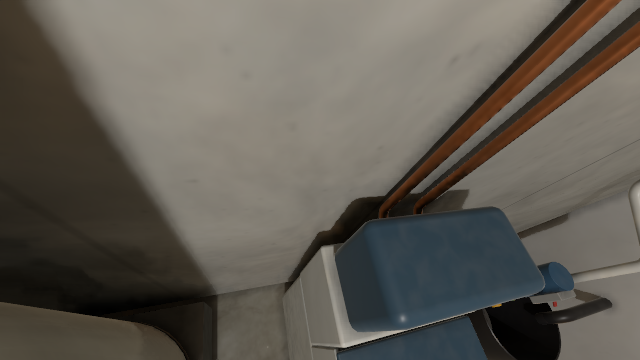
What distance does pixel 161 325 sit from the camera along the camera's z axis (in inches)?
36.35

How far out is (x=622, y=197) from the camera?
1.120m

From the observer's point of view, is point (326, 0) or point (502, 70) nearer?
point (326, 0)

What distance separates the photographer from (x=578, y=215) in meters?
1.268

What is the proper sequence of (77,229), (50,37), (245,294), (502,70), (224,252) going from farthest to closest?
1. (245,294)
2. (224,252)
3. (77,229)
4. (502,70)
5. (50,37)

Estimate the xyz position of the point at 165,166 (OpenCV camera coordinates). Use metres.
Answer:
(-0.211, -0.018, 0.341)

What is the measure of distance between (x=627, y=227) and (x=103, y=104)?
1.818 meters

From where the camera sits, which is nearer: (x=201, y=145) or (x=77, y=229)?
(x=201, y=145)

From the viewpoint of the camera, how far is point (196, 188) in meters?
0.403

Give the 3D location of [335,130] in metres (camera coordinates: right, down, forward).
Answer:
(0.022, -0.069, 0.349)

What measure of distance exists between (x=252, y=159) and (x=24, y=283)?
713mm

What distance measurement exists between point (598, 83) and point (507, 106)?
14.0 cm

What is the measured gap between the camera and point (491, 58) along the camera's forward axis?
29.5 cm

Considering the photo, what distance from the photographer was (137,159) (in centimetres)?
31.9

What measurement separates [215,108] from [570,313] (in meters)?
1.600

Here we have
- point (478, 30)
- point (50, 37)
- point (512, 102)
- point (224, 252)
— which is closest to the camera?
point (50, 37)

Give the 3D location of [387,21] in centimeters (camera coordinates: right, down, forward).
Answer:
(6.2, -14.6, 23.1)

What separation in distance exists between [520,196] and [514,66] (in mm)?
710

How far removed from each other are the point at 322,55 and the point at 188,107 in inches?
5.95

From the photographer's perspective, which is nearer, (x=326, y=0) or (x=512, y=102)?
(x=326, y=0)

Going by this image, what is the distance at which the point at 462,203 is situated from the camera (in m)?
0.775

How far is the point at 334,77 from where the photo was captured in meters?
0.272

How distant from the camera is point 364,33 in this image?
0.775ft
